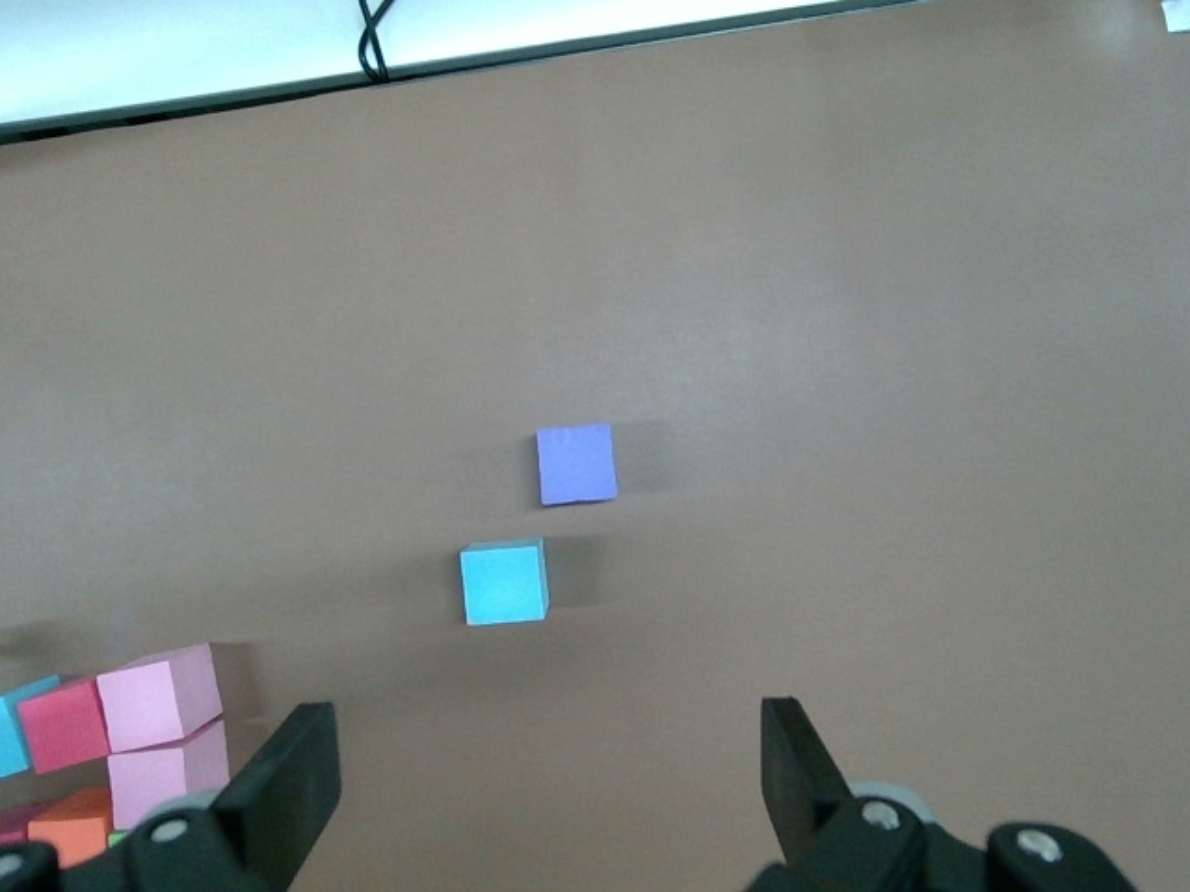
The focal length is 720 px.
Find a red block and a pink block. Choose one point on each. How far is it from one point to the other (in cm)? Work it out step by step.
Red block: at (64, 720), depth ~ 56.3 cm
Pink block: at (158, 697), depth ~ 56.3 cm
Gap across the image ~ 7.7 cm
Depth gap = 56.3 - 56.3 = 0.0 cm
Total distance = sqrt(gap across the image**2 + depth gap**2) = sqrt(7.7**2 + 0.0**2) = 7.7 cm
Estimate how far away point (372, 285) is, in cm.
62.4
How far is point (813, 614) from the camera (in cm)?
62.0
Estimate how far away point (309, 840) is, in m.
0.13
